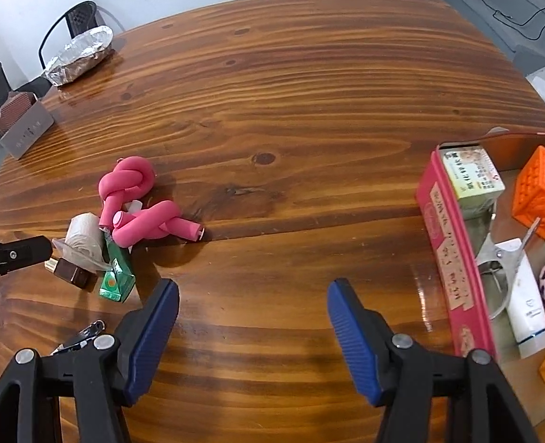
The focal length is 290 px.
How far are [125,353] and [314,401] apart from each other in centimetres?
14.7

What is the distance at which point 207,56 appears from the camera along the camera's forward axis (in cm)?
39.5

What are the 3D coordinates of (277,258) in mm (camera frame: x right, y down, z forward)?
(4, 29, 224)

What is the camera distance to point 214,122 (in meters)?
0.31

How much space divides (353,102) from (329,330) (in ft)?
0.78

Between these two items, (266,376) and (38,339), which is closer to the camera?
(266,376)

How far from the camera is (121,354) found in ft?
0.23

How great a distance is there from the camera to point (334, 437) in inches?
6.07

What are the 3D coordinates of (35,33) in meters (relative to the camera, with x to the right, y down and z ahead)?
(-1.930, -1.541, 1.409)

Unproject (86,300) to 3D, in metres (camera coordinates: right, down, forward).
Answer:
(-0.172, 0.076, 0.227)

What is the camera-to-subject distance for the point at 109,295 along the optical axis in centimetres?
22.2

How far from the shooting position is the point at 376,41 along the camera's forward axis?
1.180 ft

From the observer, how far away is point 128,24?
59.28 inches

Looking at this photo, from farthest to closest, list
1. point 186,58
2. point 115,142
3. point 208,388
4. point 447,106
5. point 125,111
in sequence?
point 186,58 > point 125,111 > point 115,142 > point 447,106 > point 208,388

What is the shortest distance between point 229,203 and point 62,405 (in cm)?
25.6

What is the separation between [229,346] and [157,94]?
346mm

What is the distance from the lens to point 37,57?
5.300ft

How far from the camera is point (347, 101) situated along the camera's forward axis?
0.30 meters

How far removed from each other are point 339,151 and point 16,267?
282 mm

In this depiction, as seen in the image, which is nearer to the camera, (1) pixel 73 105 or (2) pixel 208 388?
(2) pixel 208 388

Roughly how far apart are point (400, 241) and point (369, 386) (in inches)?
6.49

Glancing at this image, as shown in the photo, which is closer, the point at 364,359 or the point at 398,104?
the point at 364,359

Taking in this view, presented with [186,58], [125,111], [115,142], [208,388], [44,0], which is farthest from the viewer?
[44,0]
